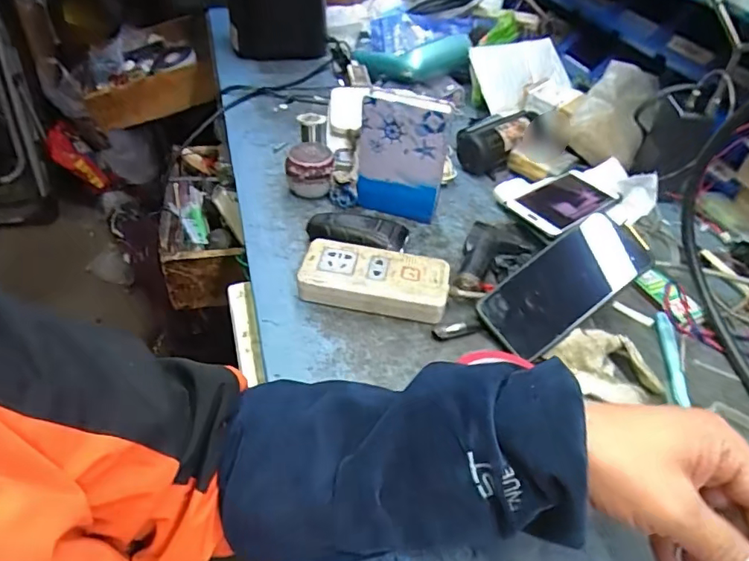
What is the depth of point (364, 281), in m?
0.519
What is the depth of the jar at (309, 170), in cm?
66.2
